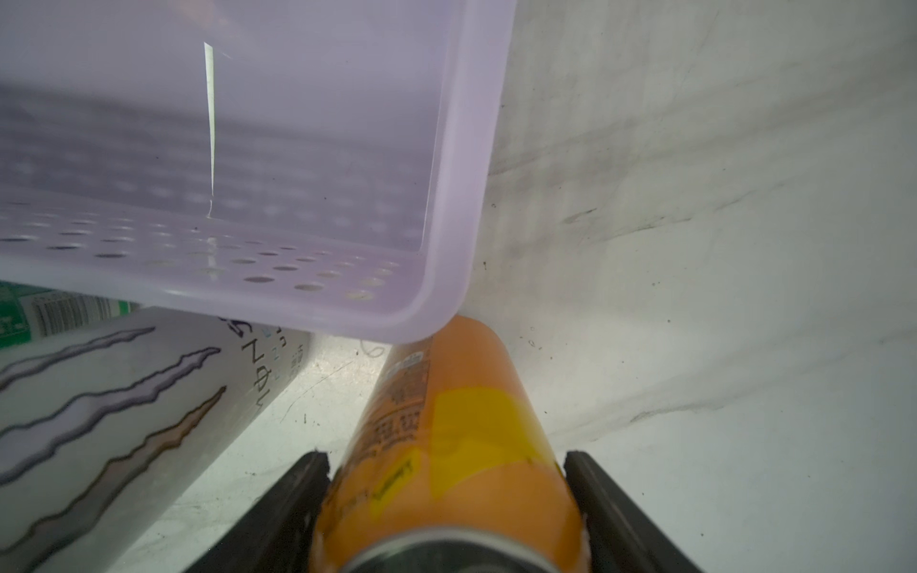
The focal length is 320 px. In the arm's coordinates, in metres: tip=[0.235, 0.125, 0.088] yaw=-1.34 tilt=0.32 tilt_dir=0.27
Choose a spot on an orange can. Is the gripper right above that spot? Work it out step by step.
Orange can: at (462, 436)
Where the gripper would land: (450, 366)
Error right in the picture ≈ 0.003 m
Error up in the picture ≈ 0.021 m (as if seen from straight overhead; perspective puts the point's pixel below the landing spot)
Picture right, in the arm's axes = (cos(yaw), sin(yaw)) = (cos(-1.34), sin(-1.34)) = (0.229, -0.973)
Picture up, in the arm's axes = (-sin(yaw), cos(yaw)) = (0.973, 0.229)
Move = error right × picture right + error up × picture up = 0.003 × (0.229, -0.973) + 0.021 × (0.973, 0.229) = (0.021, 0.002) m
New position = tip + move = (0.235, 0.125) + (0.021, 0.002) = (0.256, 0.127) m
Length of the move = √(0.021² + 0.002²) = 0.021 m
Lined up (within 0.02 m)? 0.021 ≥ 0.02, so no
